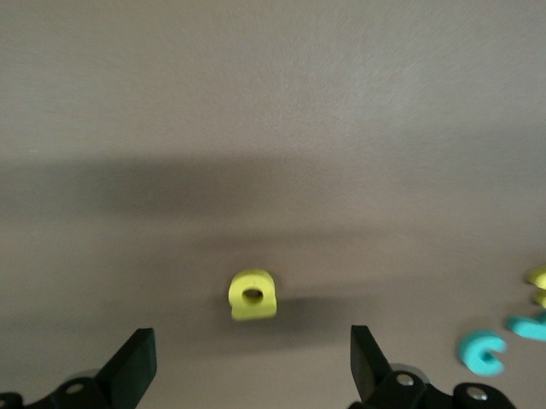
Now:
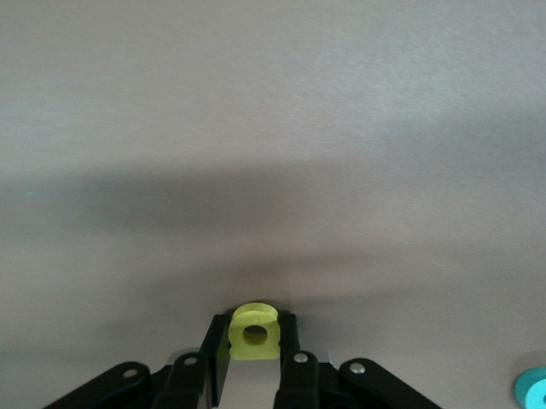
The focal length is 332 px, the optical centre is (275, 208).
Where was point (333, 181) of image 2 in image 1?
[320, 171]
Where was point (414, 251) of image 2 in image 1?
[384, 233]
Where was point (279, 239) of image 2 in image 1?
[273, 218]
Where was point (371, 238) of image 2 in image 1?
[350, 220]
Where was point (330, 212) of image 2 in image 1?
[317, 197]
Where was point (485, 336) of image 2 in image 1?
[437, 304]
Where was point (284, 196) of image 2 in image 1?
[279, 182]
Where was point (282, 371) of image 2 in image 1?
on the gripper
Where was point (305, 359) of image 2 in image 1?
on the gripper
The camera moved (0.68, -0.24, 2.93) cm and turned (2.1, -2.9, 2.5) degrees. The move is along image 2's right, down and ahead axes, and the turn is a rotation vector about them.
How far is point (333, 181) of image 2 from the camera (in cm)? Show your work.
Same point in image 1: (320, 171)
Lens distortion: small
Without the rotation = (320, 171) rotated by (-2.1, 2.9, -2.5) degrees = (336, 181)
Disparity in x = 336 - 333 = 3 px, too small to triangulate
Estimated depth ≈ 14.7 cm
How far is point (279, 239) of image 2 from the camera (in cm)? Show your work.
Same point in image 1: (273, 218)
Lens distortion: small
Without the rotation = (273, 218) rotated by (-2.1, 2.9, -2.5) degrees = (291, 230)
Disparity in x = 291 - 279 = 12 px
Pixels from centre = 291 - 275 = 16 px
Depth = (focal length · move right - pixels from centre · move ahead) / disparity = (332 · 0.68 - 16 · 2.93) / 12 = (225.76 - 46.88) / 12 = 178.88 / 12 = 14.9 cm
